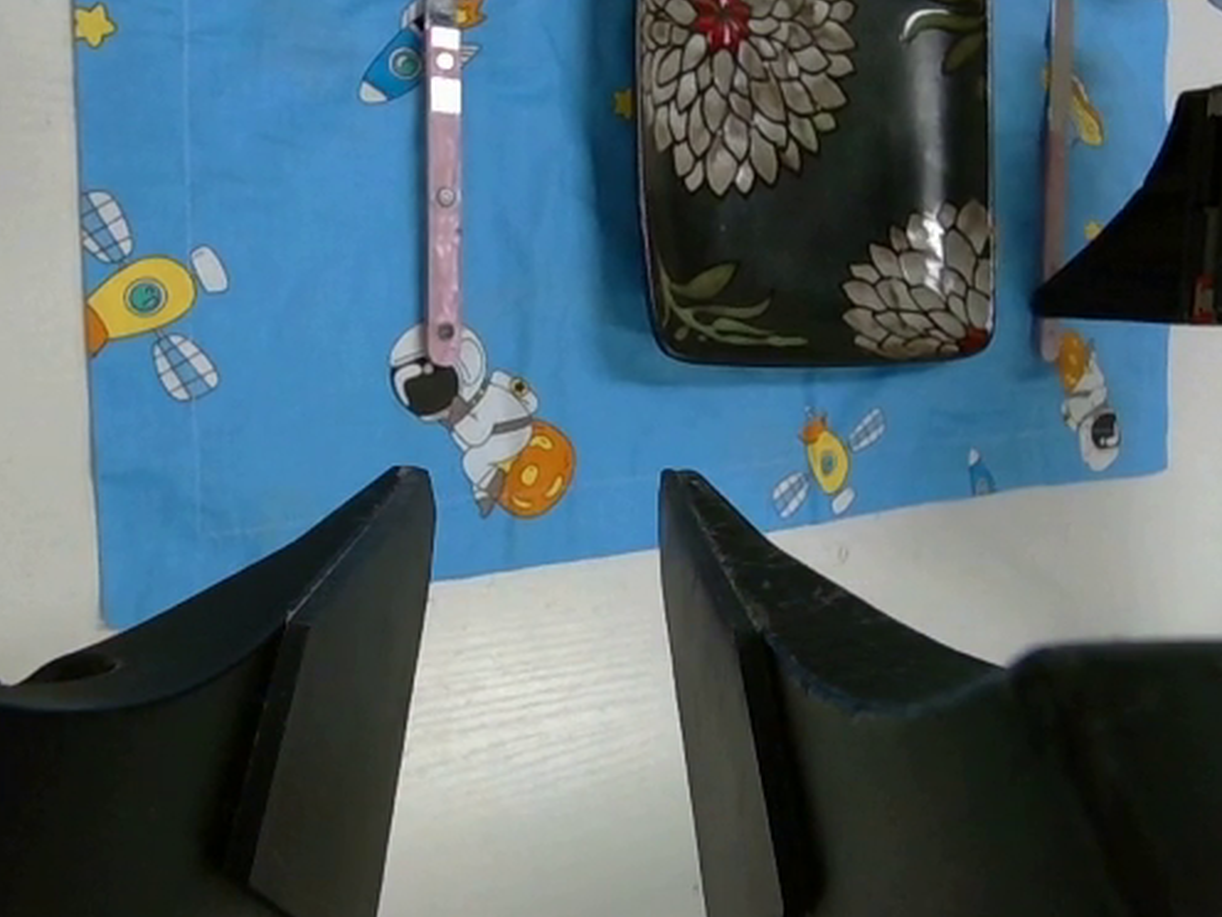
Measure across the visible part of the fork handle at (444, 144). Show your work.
Actual size ≈ 12.1 cm
Edge pixels: (444, 13), (444, 363)
Size in the image = 363 − 13 = 350 px
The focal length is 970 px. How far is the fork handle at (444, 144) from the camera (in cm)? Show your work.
Distance from the camera = focal length × actual size ÷ size in the image = 970 × 12.1 ÷ 350 = 33.5 cm
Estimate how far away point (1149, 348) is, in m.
0.538
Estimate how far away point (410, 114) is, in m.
0.331
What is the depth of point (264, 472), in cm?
31.1
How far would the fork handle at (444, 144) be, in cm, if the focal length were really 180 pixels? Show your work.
Distance from the camera = focal length × actual size ÷ size in the image = 180 × 12.1 ÷ 350 = 6.2 cm
